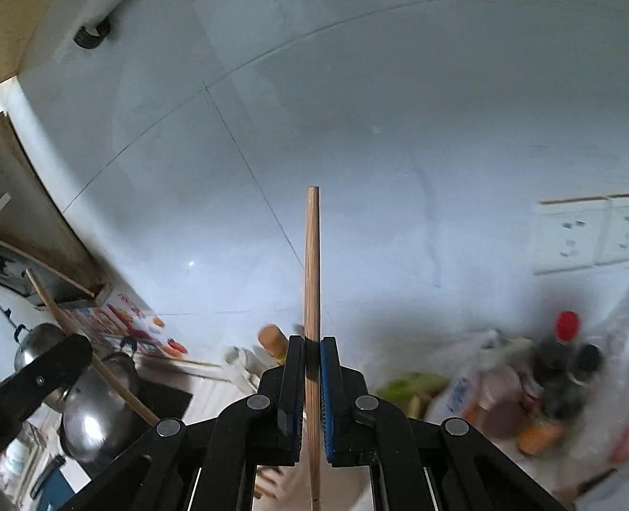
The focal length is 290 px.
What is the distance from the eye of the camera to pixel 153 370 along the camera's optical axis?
75.4cm

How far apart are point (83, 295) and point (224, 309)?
284mm

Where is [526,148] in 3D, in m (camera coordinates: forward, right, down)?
(0.178, 0.169, -0.088)

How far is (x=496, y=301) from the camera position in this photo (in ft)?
0.912

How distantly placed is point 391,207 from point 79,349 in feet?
0.844

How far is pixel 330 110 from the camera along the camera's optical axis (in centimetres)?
21.2

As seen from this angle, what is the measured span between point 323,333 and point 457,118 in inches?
12.33

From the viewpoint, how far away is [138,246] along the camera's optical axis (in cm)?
39.8

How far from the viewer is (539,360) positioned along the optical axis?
0.865 feet

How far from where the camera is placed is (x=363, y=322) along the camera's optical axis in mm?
357

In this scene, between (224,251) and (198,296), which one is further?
(198,296)

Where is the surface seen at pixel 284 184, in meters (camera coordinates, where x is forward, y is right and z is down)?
(0.266, -0.028, -0.066)

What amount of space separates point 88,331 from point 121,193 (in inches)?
36.00

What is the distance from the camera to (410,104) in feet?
0.627

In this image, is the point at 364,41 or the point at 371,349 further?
the point at 371,349

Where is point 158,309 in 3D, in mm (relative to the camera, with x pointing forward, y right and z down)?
(507, -304, 102)

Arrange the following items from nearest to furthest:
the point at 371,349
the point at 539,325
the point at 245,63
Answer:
the point at 245,63, the point at 539,325, the point at 371,349

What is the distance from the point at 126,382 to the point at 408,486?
2.341ft

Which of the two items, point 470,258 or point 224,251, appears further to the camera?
point 224,251

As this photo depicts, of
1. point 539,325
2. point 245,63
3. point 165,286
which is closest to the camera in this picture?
point 245,63

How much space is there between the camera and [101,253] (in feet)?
1.486

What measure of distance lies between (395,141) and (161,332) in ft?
1.989

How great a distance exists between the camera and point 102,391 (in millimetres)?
514
